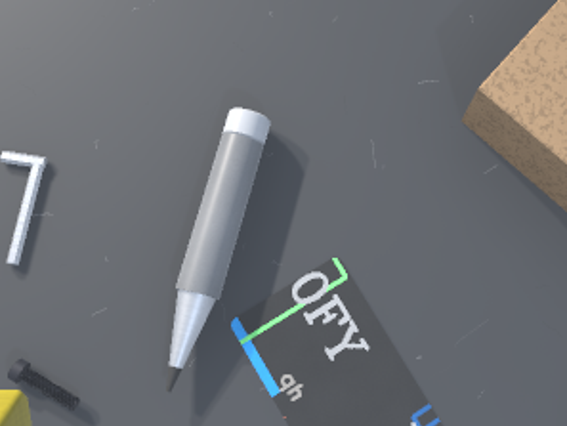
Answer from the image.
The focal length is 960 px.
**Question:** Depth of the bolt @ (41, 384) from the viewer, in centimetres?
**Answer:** 40.6 cm.

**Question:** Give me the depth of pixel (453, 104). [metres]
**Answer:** 0.428 m.

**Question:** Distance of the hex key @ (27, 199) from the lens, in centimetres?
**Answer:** 42.3 cm.

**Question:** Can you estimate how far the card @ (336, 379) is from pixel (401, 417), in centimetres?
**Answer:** 3.1 cm.

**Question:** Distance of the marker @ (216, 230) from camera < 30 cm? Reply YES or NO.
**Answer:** NO.

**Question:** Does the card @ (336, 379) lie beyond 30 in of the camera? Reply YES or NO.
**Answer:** NO.

